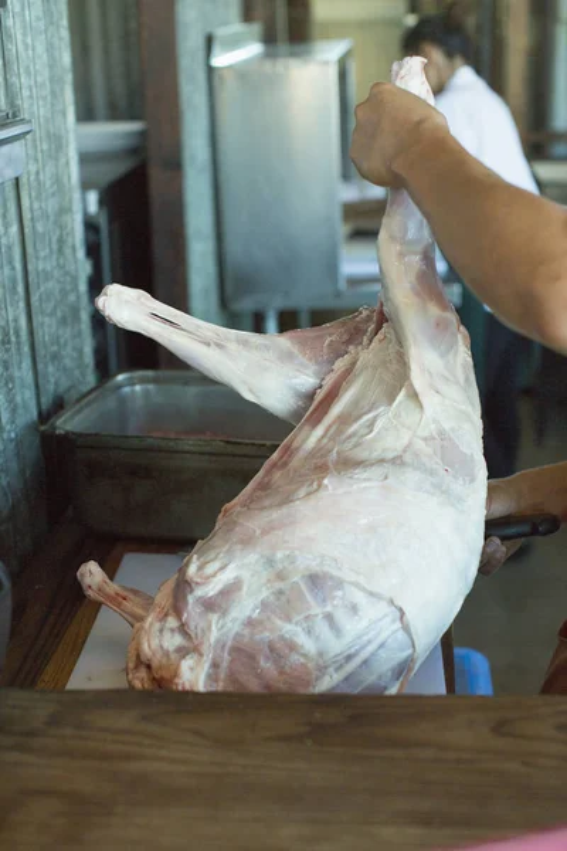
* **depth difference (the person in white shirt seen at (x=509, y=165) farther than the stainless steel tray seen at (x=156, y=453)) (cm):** 199
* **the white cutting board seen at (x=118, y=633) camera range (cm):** 233
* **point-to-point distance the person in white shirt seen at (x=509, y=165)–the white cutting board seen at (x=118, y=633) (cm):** 255
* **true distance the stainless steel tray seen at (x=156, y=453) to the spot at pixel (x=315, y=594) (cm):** 63
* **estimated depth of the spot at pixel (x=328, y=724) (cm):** 174
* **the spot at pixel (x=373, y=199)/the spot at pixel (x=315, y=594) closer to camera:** spot at pixel (x=315, y=594)
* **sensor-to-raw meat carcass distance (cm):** 203
